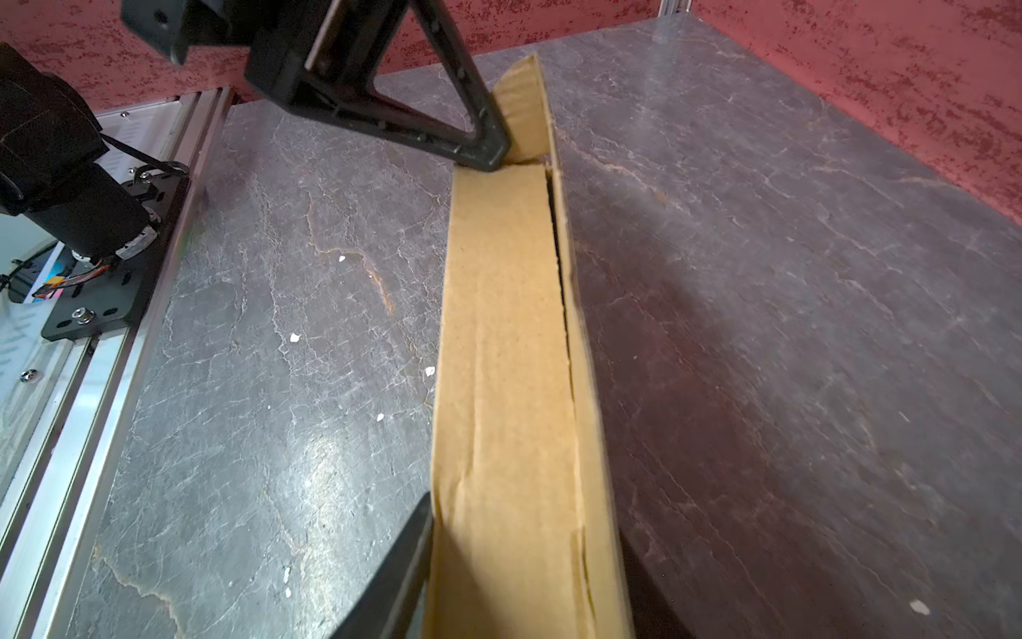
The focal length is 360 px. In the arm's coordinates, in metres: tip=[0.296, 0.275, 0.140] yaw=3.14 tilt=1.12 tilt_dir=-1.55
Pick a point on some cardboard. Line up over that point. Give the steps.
Cardboard: at (527, 575)
Where the gripper would land: (500, 515)
Gap right in the picture ≈ 0.006 m
Gap up in the picture ≈ -0.013 m
Picture right, in the arm's axes = (cos(yaw), sin(yaw)) = (cos(3.14), sin(3.14)) = (-1.000, 0.002)
Picture up, in the arm's axes = (-sin(yaw), cos(yaw)) = (-0.002, -1.000)
Move = gap right * picture right + gap up * picture up = 0.006 * (-1.000, 0.002) + (-0.013) * (-0.002, -1.000) = (-0.006, 0.013) m
Target = tip + move = (0.296, 0.275) + (-0.006, 0.013) = (0.290, 0.288) m
Distance to move = sqrt((-0.006)^2 + 0.013^2) = 0.014 m
Already lined up (within 0.02 m)? 0.014 < 0.02, so yes
